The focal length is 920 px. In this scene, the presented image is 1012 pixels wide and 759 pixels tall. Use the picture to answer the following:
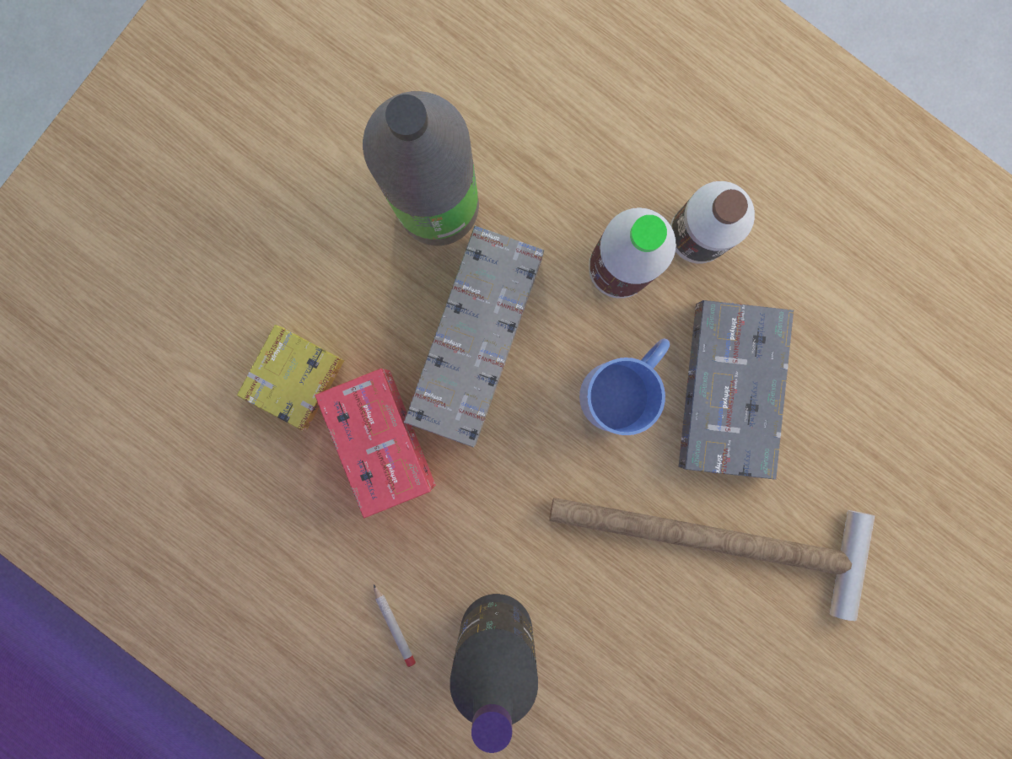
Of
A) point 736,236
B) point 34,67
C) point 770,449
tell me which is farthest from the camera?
point 34,67

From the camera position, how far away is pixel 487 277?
0.907 m

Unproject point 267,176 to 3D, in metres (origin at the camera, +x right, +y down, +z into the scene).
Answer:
(-0.255, -0.217, 0.985)

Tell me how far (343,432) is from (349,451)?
0.020m

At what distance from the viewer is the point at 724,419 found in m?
0.940

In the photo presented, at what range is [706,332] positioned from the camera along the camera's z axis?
942 millimetres

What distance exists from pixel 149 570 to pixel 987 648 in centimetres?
89.0

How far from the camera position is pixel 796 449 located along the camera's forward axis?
97.8 cm

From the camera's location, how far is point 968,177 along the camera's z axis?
3.229 ft

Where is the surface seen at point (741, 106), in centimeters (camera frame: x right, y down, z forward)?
(25.2, -29.2, 98.6)

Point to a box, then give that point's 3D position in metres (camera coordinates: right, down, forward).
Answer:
(289, 377), at (-0.224, -0.002, 0.953)

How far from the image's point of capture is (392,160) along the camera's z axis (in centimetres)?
71.9

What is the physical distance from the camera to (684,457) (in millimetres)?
951

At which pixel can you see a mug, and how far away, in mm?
(625, 393), 975 mm

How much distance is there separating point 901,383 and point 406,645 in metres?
0.593

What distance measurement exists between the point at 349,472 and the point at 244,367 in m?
0.180

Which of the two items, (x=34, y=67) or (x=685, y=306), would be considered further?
(x=34, y=67)

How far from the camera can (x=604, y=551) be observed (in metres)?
0.976
